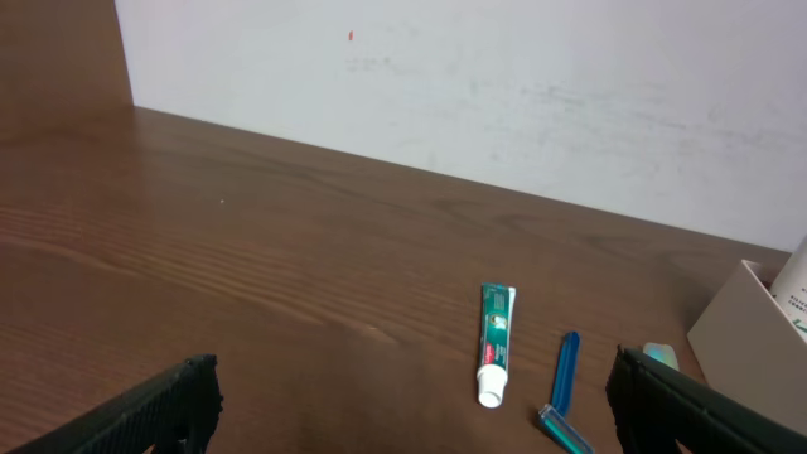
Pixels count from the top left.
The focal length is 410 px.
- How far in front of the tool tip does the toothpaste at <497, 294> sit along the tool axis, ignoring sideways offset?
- 23.7 cm
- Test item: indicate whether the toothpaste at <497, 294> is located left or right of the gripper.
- right
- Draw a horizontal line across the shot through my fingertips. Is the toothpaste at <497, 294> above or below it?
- above
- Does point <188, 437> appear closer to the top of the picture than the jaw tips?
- no
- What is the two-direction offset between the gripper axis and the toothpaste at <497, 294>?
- right 8.2 cm / down 14.5 cm
